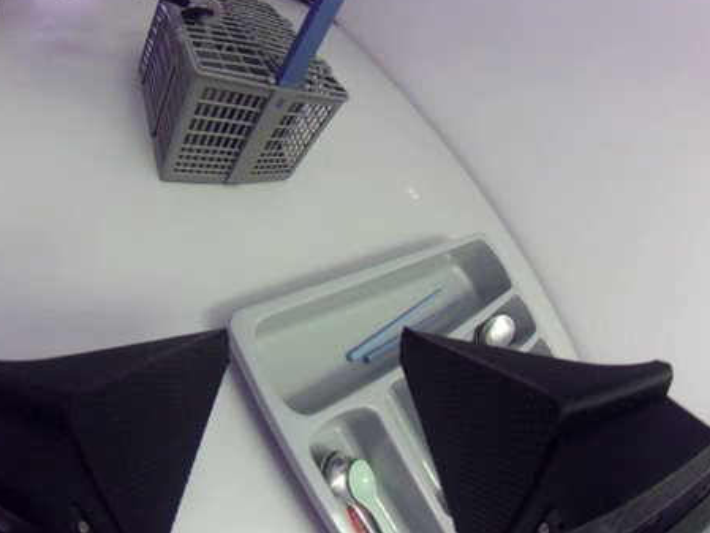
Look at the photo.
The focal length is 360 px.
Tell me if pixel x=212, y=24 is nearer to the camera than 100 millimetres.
No.
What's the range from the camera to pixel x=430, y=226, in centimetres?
Around 50.2 centimetres.
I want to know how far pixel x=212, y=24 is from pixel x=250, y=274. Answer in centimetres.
Around 22.1 centimetres.
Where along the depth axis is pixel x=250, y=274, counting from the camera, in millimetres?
Around 286 millimetres.
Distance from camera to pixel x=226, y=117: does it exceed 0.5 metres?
No.
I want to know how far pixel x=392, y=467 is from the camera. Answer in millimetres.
Around 232 millimetres.
